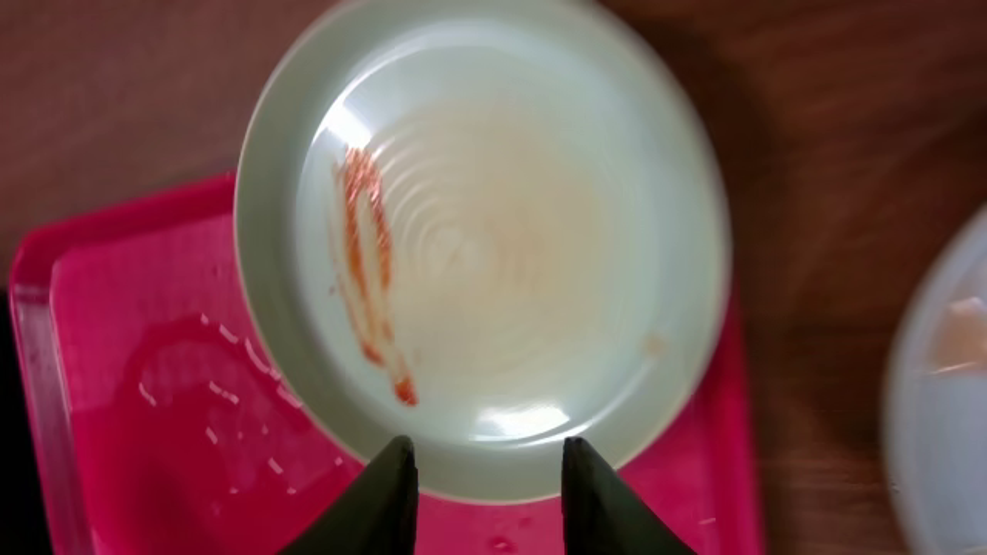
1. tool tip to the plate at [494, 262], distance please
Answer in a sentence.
The plate at [494, 262] is located 10.8 cm from the end effector's fingertips.
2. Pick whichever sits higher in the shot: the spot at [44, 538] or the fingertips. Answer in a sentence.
In the shot, the fingertips appear higher than the spot at [44, 538].
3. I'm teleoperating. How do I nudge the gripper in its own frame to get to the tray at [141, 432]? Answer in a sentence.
The hand-frame displacement from the fingertips to the tray at [141, 432] is 21.0 cm left, 13.8 cm down and 15.8 cm forward.
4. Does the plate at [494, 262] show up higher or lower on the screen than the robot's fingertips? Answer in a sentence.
In the photo, the plate at [494, 262] appears higher than the robot's fingertips.
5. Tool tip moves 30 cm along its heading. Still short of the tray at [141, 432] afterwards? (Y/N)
N
